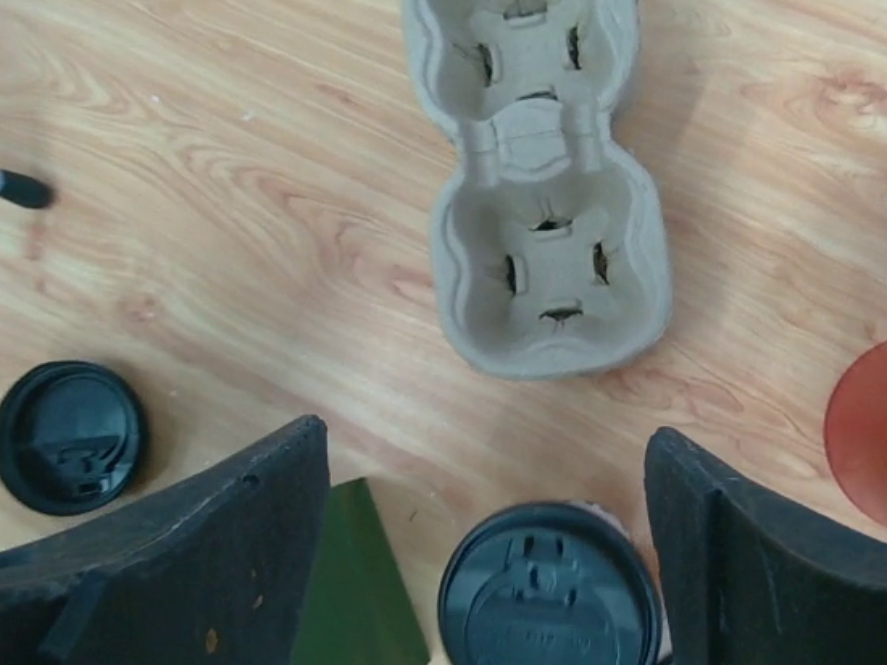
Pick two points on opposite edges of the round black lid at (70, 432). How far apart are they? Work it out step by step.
Actual size: about 9.0 cm
Opposite edges: (70, 362), (70, 514)
Size in the image = 514 - 362 = 152 px
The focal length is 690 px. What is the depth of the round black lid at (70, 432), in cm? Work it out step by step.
Depth = focal length * actual size / size in the image = 690 * 9.0 / 152 = 40.9 cm
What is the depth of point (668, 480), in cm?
12.5
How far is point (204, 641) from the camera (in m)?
0.092
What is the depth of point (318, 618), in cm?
30.4
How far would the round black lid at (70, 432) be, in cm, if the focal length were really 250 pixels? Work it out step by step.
Depth = focal length * actual size / size in the image = 250 * 9.0 / 152 = 14.8 cm
